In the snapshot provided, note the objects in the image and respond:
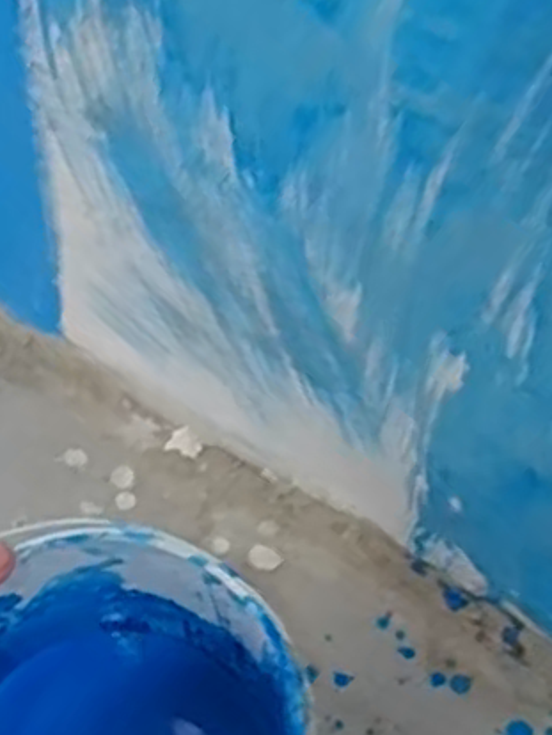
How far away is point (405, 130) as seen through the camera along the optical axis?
45.3 centimetres

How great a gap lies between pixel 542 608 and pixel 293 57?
0.358m

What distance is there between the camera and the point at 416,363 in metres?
0.560

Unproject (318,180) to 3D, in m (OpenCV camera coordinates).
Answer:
(0.018, -0.082, 0.500)

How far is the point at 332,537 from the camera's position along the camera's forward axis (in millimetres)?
711

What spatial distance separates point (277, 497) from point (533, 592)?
173 mm

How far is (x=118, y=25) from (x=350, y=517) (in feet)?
1.144

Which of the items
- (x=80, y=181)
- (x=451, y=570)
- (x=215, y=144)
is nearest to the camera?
(x=215, y=144)

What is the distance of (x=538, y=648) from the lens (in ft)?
2.227

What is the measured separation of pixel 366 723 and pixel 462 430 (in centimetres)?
19.6

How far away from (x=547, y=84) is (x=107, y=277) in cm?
32.1

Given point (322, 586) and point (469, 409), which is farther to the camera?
point (322, 586)

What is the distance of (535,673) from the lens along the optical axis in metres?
0.672

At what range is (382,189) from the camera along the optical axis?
484mm

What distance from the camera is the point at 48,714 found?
0.587 metres

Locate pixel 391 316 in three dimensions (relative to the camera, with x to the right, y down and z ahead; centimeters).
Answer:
(5.5, -2.3, 54.6)

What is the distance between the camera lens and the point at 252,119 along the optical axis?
1.631ft

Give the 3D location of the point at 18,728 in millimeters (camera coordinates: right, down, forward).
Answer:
(-143, 202, 580)

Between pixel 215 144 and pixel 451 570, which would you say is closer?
pixel 215 144

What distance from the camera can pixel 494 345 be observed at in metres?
0.519

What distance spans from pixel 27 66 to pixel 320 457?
0.282 m

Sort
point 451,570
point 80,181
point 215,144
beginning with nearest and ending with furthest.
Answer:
point 215,144, point 80,181, point 451,570
